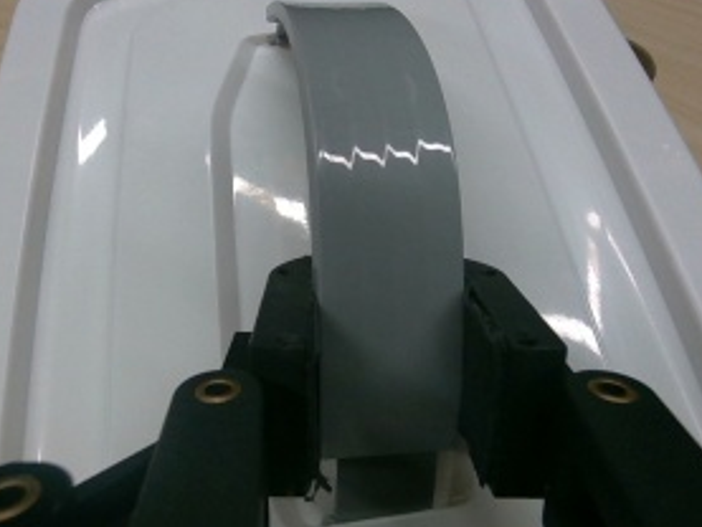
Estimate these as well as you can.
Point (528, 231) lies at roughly 21.9 cm from the camera.
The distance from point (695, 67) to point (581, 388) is 33.1 cm.
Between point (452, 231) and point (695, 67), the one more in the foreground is point (452, 231).
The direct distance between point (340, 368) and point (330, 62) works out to 5.6 cm.
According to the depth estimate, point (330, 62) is 10.1 cm from the camera.
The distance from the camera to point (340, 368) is 8.9 cm.
